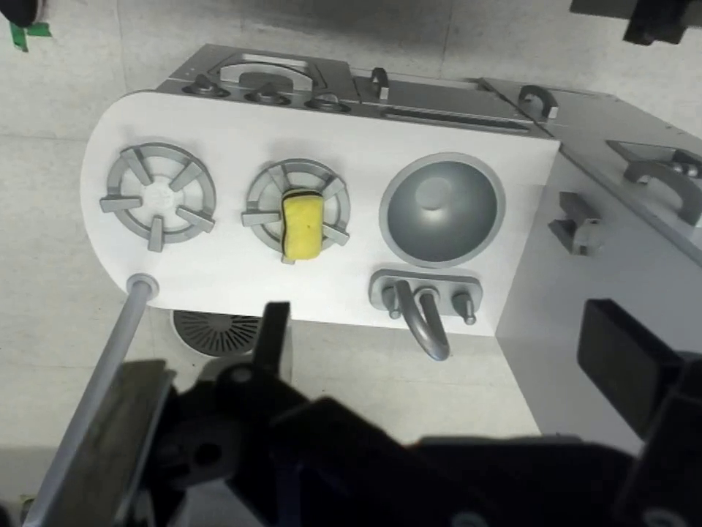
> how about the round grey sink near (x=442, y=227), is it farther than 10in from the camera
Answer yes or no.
Yes.
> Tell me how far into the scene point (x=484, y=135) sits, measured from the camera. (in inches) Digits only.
25.1
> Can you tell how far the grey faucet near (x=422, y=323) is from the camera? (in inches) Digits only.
24.2
